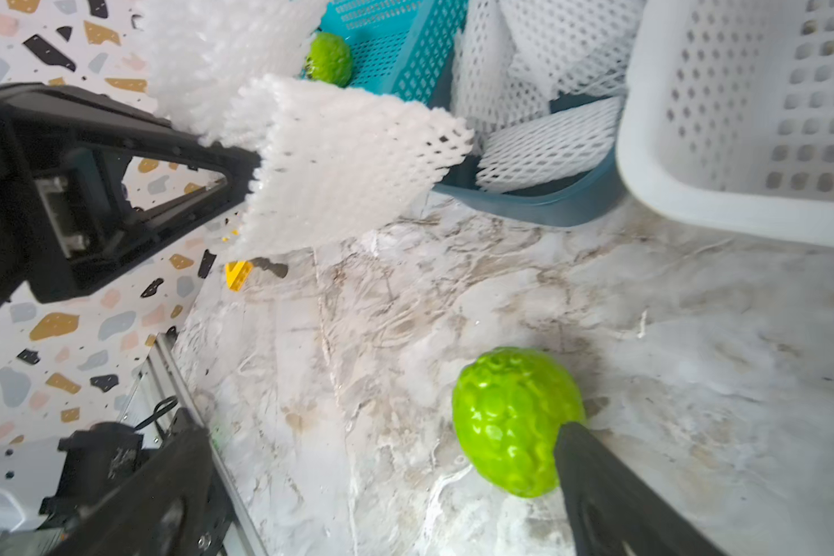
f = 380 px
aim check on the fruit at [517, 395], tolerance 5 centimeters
No
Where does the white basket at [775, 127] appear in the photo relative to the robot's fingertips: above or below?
Above
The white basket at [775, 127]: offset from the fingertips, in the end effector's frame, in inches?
right: 8.8 / up: 1.6 / forward: 6.2
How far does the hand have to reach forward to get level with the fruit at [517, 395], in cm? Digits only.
7.9
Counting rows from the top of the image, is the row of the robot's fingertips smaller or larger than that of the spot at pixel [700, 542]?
Smaller
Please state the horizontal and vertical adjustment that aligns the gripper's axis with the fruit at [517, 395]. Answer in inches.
right: 2.7 / down: 2.9
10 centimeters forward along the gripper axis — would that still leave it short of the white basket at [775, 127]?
Yes
